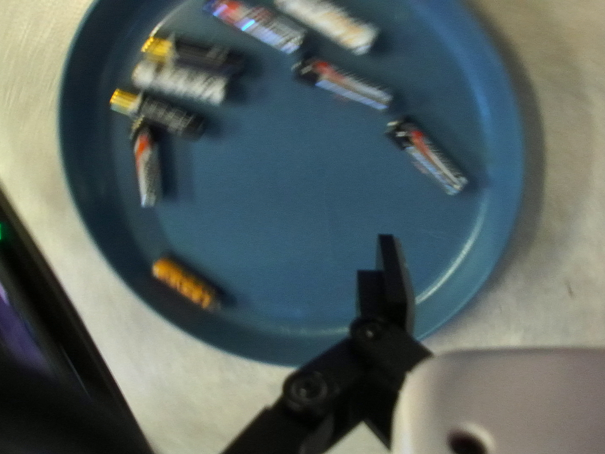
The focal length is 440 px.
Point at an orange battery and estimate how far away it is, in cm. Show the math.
Location: (183, 281)
Opposite edges: (155, 262), (218, 303)
Apparent size = √((218 - 155)² + (303 - 262)²) = 75 px
Actual size ≈ 4.8 cm
Distance from the camera = focal length × actual size / apparent size = 440 × 4.8 / 75 = 28.2 cm
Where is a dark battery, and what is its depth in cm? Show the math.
Location: (169, 117)
Opposite edges: (111, 96), (202, 130)
Apparent size = √((202 - 111)² + (130 - 96)²) = 97 px
Actual size ≈ 5.2 cm
Distance from the camera = focal length × actual size / apparent size = 440 × 5.2 / 97 = 23.6 cm
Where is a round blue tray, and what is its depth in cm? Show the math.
Location: (295, 182)
Opposite edges: (68, 182), (522, 182)
Apparent size = 522 - 68 = 454 px
Actual size ≈ 25.1 cm
Distance from the camera = focal length × actual size / apparent size = 440 × 25.1 / 454 = 24.3 cm
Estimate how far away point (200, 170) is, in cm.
26.6
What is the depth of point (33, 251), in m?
0.311
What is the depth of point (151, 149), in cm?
25.3
